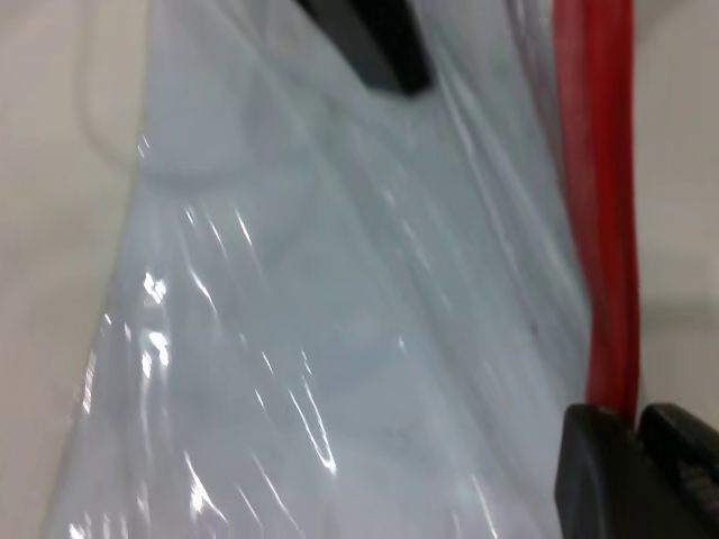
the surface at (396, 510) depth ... 9 inches
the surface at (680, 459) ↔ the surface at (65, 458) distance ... 9 inches
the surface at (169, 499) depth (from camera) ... 10 inches
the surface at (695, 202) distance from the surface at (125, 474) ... 9 inches
